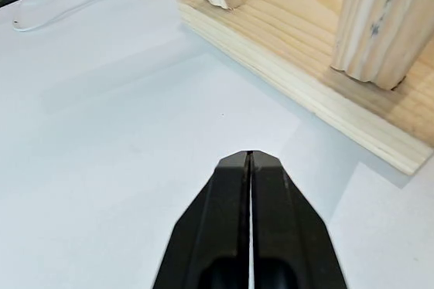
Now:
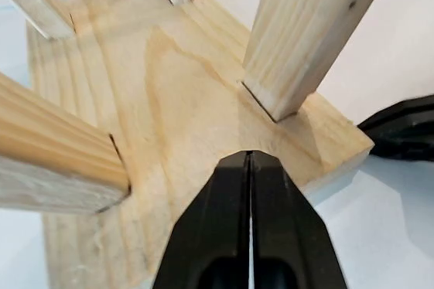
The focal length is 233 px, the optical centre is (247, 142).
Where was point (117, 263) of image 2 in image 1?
hidden
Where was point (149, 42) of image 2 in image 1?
[282, 14]
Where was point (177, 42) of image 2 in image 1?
[307, 14]
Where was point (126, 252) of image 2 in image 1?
hidden
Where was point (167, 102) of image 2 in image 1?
[300, 62]
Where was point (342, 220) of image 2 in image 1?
out of view
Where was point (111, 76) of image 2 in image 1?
[251, 42]
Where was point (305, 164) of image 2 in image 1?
out of view
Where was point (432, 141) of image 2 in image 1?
out of view
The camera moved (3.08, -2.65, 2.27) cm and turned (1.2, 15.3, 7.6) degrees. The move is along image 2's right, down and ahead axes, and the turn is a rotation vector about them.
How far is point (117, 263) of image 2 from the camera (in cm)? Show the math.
In image 1: hidden, so can't triangulate
Depth ~ 8.9 cm
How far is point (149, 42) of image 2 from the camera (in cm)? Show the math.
In image 1: (282, 14)
Lens distortion: small
Corrected for the turn = (282, 14) rotated by (-1.2, -15.3, -7.6) degrees = (203, 20)
Shift in x = 203 - 149 = 54 px
Pixels from centre = 203 - 247 = -44 px
Depth = (focal length * move right - pixels from centre * move ahead) / shift = (233 * 3.08 - (-44) * 2.27) / 54 = (717.64 - (-99.88)) / 54 = 817.52 / 54 = 15.1 cm
